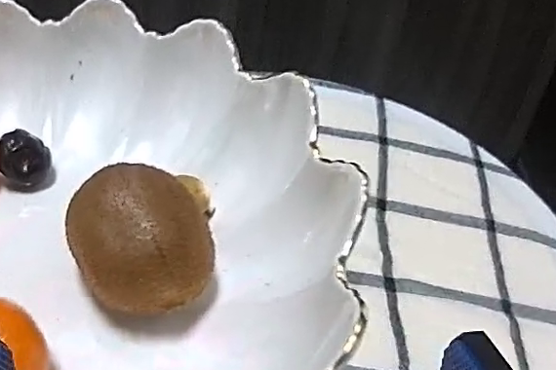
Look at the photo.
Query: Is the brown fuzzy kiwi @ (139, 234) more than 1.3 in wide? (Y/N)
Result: Y
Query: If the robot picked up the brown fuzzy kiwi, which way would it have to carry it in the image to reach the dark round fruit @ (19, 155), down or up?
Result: up
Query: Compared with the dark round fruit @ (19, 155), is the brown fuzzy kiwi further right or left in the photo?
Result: right
